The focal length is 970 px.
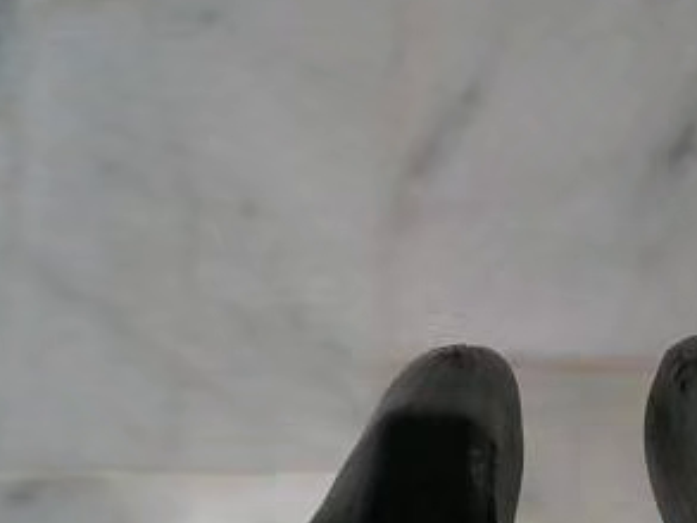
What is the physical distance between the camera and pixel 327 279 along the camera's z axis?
0.788 meters

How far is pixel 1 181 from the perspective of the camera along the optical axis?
2.927ft

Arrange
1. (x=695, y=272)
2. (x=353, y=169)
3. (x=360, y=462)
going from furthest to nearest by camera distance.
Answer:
1. (x=353, y=169)
2. (x=695, y=272)
3. (x=360, y=462)

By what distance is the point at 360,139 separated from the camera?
0.795 meters

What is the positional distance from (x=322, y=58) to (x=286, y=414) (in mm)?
292

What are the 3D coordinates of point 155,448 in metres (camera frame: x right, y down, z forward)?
(-0.154, 0.153, 0.820)

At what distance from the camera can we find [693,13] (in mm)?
713

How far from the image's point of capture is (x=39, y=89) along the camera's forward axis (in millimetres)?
891

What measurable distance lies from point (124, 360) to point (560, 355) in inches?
14.34

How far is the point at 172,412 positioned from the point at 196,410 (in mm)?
21

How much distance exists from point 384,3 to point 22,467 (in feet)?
1.607

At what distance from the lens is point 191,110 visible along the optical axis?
33.29 inches

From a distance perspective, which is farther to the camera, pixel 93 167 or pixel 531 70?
pixel 93 167

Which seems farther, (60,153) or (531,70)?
(60,153)

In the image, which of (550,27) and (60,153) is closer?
(550,27)

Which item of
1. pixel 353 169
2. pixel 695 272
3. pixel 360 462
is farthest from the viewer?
pixel 353 169

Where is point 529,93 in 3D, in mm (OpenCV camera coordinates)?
(142, -131, 750)

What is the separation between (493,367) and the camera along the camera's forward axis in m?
0.090

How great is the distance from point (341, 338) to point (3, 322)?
11.84 inches

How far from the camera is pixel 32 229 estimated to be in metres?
0.877

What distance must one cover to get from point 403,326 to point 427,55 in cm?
21.9

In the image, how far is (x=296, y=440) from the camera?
2.555 feet

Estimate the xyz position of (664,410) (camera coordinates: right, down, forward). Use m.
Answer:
(0.031, 0.014, 0.090)
